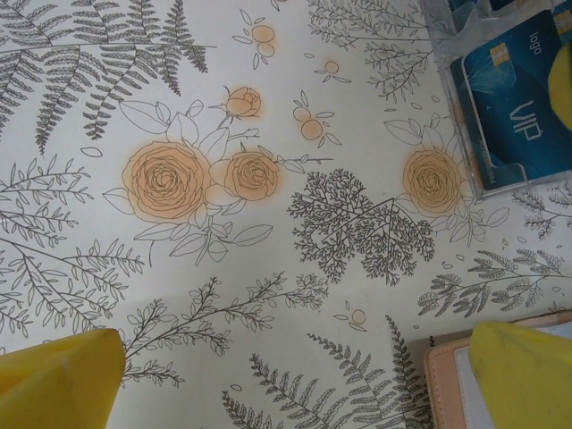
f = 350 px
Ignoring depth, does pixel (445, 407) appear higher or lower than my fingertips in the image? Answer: lower
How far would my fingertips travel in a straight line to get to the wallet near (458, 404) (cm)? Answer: 12
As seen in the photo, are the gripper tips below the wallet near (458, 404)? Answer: no
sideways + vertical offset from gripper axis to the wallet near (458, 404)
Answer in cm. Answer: 8 right, 8 down
